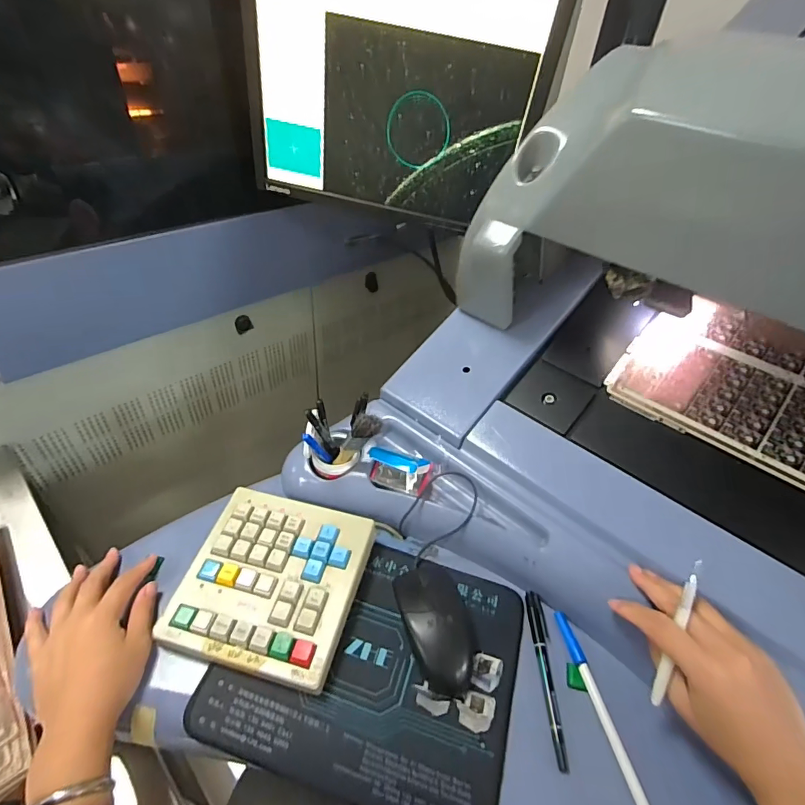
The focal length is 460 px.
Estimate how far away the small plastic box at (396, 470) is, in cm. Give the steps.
Edges: (367, 456), (432, 470)
True span across the line of sight ≈ 7.2 cm
Apparent span = √((432 − 367)² + (470 − 456)²) = 66 px
Depth = focal length × true span / apparent span = 460 × 7.2 / 66 = 50.2 cm
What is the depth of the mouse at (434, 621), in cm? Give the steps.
Edges: (417, 563), (462, 695)
True span across the line of sight ≈ 12.9 cm
Apparent span = √((462 − 417)² + (695 − 563)²) = 139 px
Depth = focal length × true span / apparent span = 460 × 12.9 / 139 = 42.7 cm
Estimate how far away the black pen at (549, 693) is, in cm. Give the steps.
Edges: (530, 591), (567, 774)
True span across the line of sight ≈ 16.7 cm
Apparent span = √((567 − 530)² + (774 − 591)²) = 187 px
Depth = focal length × true span / apparent span = 460 × 16.7 / 187 = 41.1 cm
